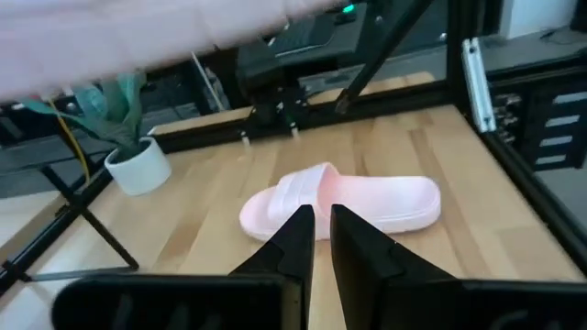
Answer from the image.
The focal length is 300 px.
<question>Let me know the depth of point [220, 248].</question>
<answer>16.2 in</answer>
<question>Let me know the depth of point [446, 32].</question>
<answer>20.4 in</answer>
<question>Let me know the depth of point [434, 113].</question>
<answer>22.2 in</answer>
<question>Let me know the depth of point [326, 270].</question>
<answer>13.3 in</answer>
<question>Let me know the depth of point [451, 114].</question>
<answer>21.5 in</answer>
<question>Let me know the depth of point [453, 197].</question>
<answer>14.9 in</answer>
